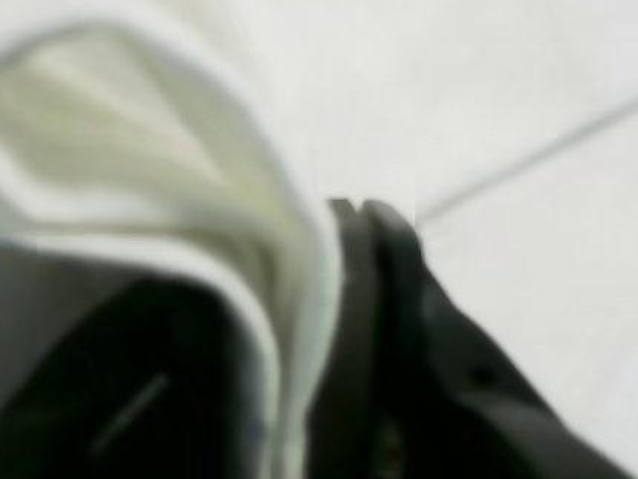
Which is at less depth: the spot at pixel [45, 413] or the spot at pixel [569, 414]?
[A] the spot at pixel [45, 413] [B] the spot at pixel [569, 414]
[A] the spot at pixel [45, 413]
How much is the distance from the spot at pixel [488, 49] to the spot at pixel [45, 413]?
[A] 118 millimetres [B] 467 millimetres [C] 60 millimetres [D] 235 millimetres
[A] 118 millimetres
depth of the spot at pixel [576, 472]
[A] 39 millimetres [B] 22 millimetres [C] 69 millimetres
[C] 69 millimetres
